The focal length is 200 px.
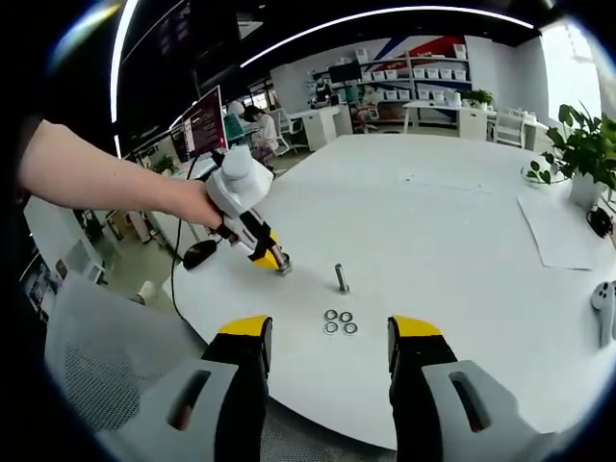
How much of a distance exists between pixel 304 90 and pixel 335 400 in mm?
6494

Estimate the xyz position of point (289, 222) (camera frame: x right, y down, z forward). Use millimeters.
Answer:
(-82, -17, 500)

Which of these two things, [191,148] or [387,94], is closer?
[191,148]

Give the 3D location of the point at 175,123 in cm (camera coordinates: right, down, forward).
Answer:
(-412.8, -298.0, 399.7)

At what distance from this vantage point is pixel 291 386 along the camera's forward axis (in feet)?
0.656

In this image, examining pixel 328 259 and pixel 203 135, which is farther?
pixel 203 135

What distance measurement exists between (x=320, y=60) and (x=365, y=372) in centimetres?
657.0

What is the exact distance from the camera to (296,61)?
4524 mm

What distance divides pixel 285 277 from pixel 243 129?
205.1cm

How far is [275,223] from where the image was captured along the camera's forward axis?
20.14 inches

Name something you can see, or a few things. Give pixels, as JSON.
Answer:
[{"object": "potted plant", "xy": [577, 160]}]

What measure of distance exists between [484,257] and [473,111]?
2.812 meters

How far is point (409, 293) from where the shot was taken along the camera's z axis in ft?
0.898

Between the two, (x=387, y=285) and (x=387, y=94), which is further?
(x=387, y=94)

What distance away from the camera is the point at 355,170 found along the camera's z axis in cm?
66.2

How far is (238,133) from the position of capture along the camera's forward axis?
6.076 feet

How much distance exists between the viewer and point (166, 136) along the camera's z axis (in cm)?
386.2

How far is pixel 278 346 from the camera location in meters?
0.251
